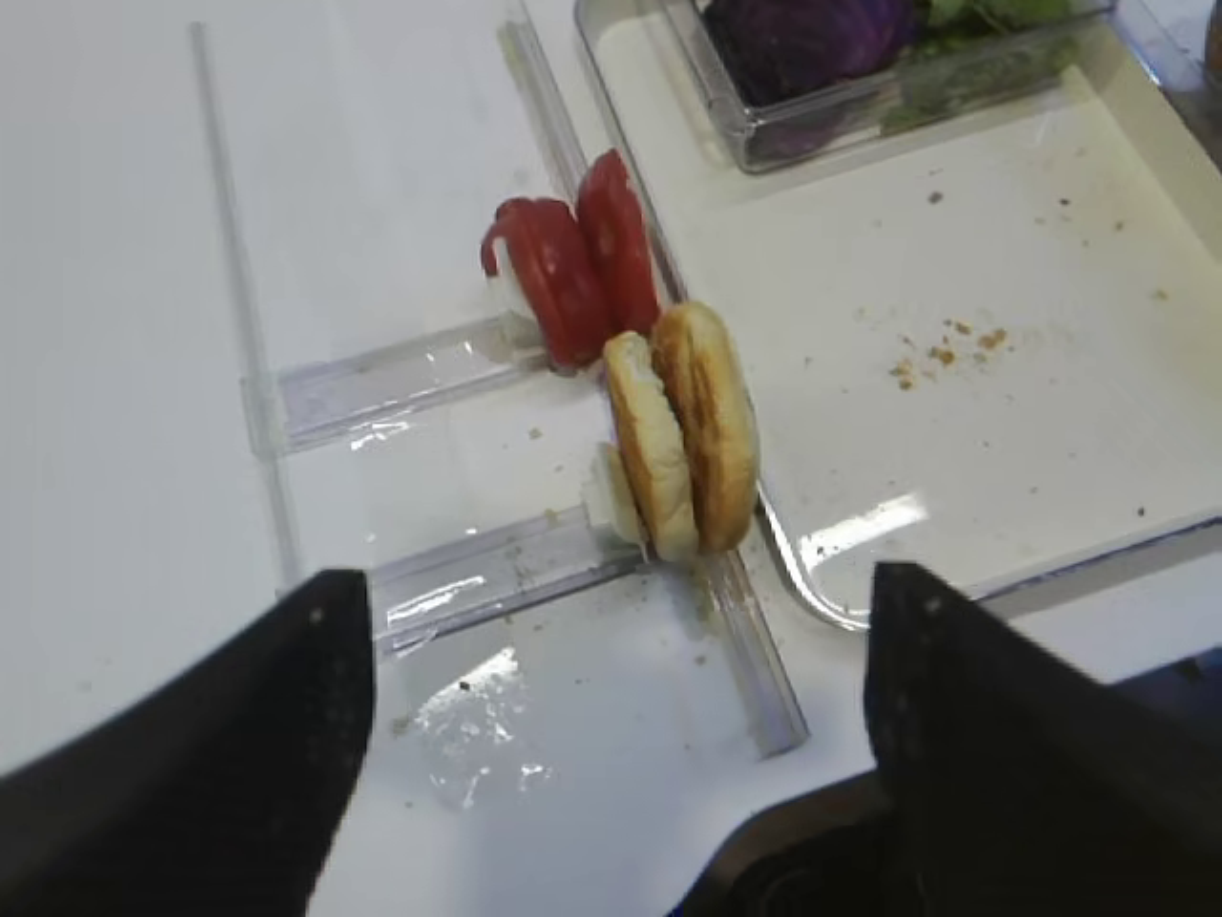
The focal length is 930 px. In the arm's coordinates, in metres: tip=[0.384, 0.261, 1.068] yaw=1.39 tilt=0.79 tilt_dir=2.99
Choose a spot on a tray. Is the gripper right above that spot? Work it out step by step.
Tray: at (995, 556)
Spot straight below the gripper: (628, 761)
Gap right in the image: about 0.150 m
Gap up in the image: about 0.076 m
Image right, in the arm's axes = (cos(yaw), sin(yaw)) = (cos(1.39), sin(1.39)) = (0.180, 0.984)
Image up, in the arm's axes = (-sin(yaw), cos(yaw)) = (-0.984, 0.180)
Move = gap right * image right + gap up * image up = 0.150 * (0.180, 0.984) + 0.076 * (-0.984, 0.180) = (-0.048, 0.161) m
New position = tip + move = (0.384, 0.261) + (-0.048, 0.161) = (0.336, 0.422) m
Length of the move = sqrt((-0.048)^2 + 0.161^2) = 0.168 m
Lined up (within 0.02 m)? 0.168 >= 0.02, so no
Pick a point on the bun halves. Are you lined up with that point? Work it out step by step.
Bun halves: at (680, 451)
Spot straight below the gripper: (628, 761)
Gap right in the image: about 0.020 m
Gap up in the image: about 0.092 m
Image right, in the arm's axes = (cos(yaw), sin(yaw)) = (cos(1.39), sin(1.39)) = (0.180, 0.984)
Image up, in the arm's axes = (-sin(yaw), cos(yaw)) = (-0.984, 0.180)
Move = gap right * image right + gap up * image up = 0.020 * (0.180, 0.984) + 0.092 * (-0.984, 0.180) = (-0.087, 0.036) m
New position = tip + move = (0.384, 0.261) + (-0.087, 0.036) = (0.297, 0.297) m
Length of the move = sqrt((-0.087)^2 + 0.036^2) = 0.094 m
Lined up (within 0.02 m)? 0.094 >= 0.02, so no
